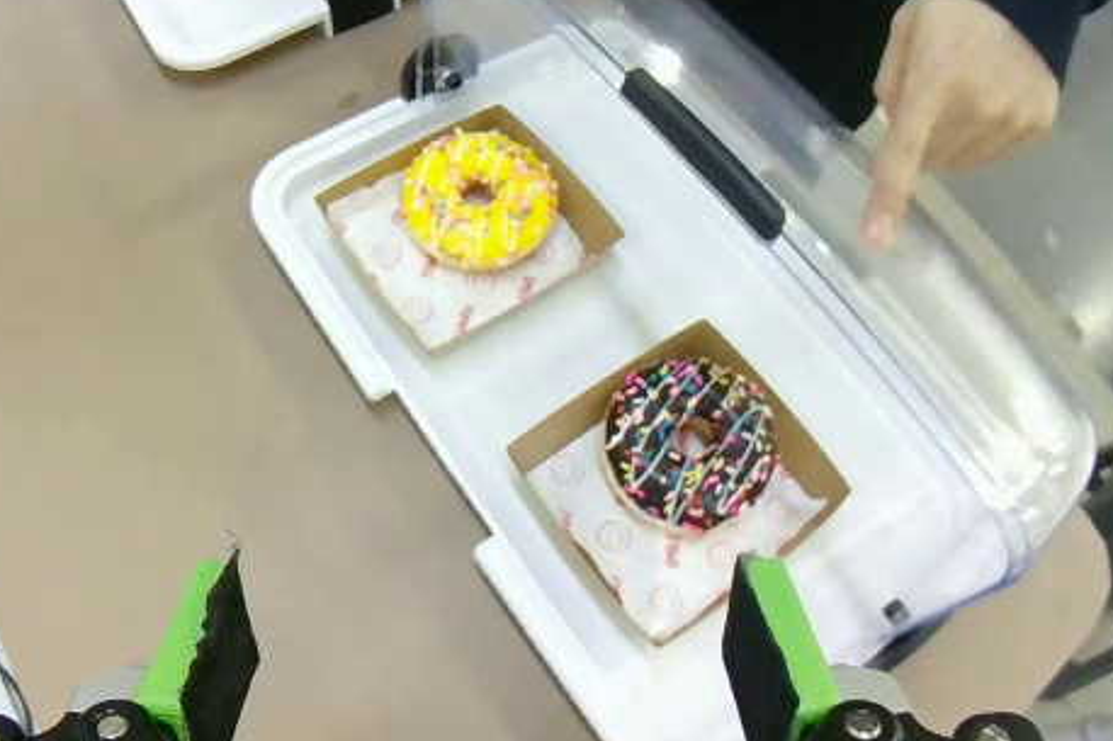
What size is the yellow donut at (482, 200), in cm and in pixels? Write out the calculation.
Real size: about 9.4 cm
Edge pixels: (402, 200), (557, 200)
Size in pixels = 557 - 402 = 155 px
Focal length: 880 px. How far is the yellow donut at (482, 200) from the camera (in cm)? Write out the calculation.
Distance from the camera = focal length * real size / size in pixels = 880 * 9.4 / 155 = 53.4 cm
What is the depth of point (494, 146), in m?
0.537
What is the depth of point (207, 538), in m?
0.457
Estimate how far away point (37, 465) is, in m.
0.473
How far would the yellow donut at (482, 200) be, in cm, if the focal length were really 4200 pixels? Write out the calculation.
Distance from the camera = focal length * real size / size in pixels = 4200 * 9.4 / 155 = 254.7 cm
